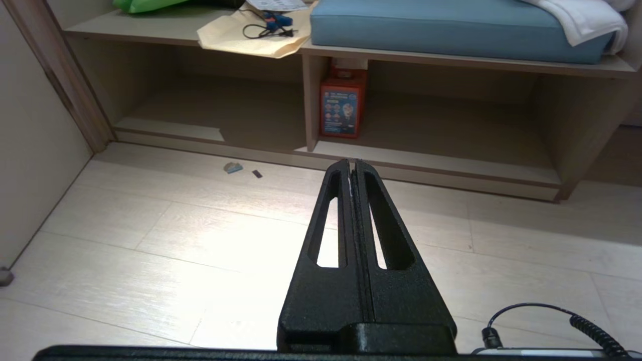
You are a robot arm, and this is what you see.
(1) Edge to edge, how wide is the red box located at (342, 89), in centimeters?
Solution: It measures about 14 centimeters.
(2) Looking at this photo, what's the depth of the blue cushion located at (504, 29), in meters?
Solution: The camera is 0.77 meters from the blue cushion located at (504, 29).
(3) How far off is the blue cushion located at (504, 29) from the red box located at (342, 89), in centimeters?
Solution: The distance is about 47 centimeters.
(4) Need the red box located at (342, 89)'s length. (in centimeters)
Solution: Probably 22 centimeters.
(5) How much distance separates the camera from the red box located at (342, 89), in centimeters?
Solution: About 106 centimeters from the camera.
